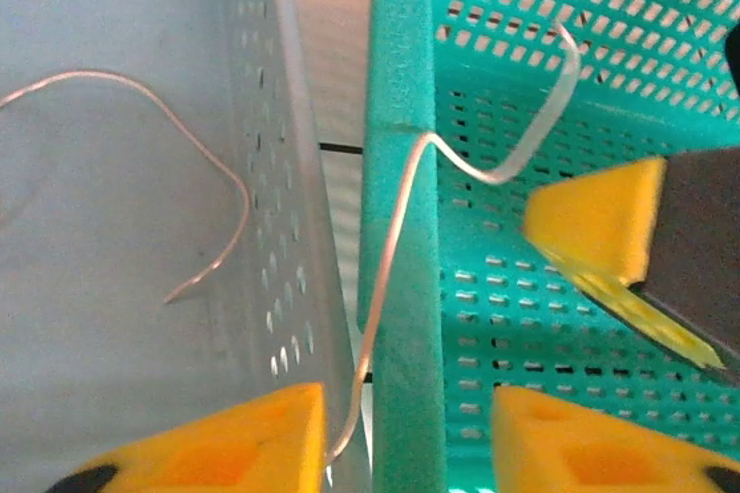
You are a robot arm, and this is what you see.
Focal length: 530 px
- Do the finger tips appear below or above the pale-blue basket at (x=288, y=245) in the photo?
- below
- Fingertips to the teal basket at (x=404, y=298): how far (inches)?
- ~0.9 in
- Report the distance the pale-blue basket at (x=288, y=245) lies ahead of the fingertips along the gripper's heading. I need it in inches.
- ~2.4 in
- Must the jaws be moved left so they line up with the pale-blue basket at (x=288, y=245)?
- yes
